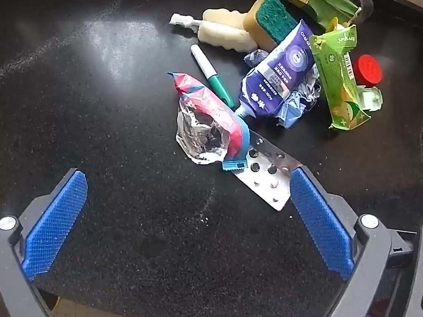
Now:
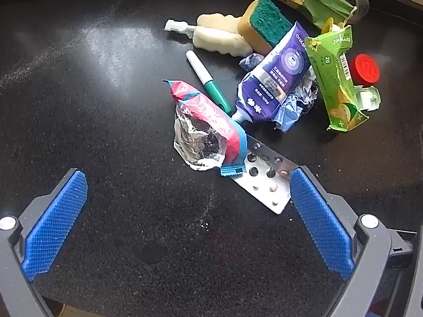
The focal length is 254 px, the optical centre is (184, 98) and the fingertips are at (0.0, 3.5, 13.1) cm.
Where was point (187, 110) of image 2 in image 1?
[190, 103]
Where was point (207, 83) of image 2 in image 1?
[211, 77]
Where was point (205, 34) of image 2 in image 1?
[210, 29]
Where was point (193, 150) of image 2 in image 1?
[195, 143]
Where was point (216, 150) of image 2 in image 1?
[219, 144]
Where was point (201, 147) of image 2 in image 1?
[204, 141]
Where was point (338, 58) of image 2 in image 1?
[342, 57]
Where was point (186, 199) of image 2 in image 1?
[187, 193]
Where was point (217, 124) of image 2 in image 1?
[221, 118]
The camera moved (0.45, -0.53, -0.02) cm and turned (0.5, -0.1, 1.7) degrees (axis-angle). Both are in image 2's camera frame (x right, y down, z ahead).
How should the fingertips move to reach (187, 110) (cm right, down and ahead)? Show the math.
Same point in image 1: (190, 103)
Lens distortion: small
Corrected for the turn = (190, 103) rotated by (-0.5, 0.1, -1.7) degrees = (191, 105)
Shift in y = 105 - 110 = -5 px, too small to triangulate
Depth by eye ~ 26.6 cm
Right of the camera = (x - centre x) * depth / focal length = (187 - 184) * 26.6 / 254 = 0.3 cm
Down from the camera = (y - centre y) * depth / focal length = (110 - 98) * 26.6 / 254 = 1.3 cm
Offset = (right, down, depth) - fingertips = (0.3, 1.3, 26.6) - (0.0, 3.5, 13.1) = (0.3, -2.2, 13.5) cm
Between the fingers? no
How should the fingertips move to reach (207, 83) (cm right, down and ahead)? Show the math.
Same point in image 1: (211, 77)
Lens distortion: small
Corrected for the turn = (211, 77) rotated by (-0.5, 0.1, -1.7) degrees = (211, 78)
Shift in y = 78 - 83 = -5 px, too small to triangulate
Depth by eye ~ 30.8 cm
Right of the camera = (x - centre x) * depth / focal length = (207 - 184) * 30.8 / 254 = 2.8 cm
Down from the camera = (y - centre y) * depth / focal length = (83 - 98) * 30.8 / 254 = -1.8 cm
Offset = (right, down, depth) - fingertips = (2.8, -1.8, 30.8) - (0.0, 3.5, 13.1) = (2.8, -5.3, 17.7) cm
Between the fingers? no
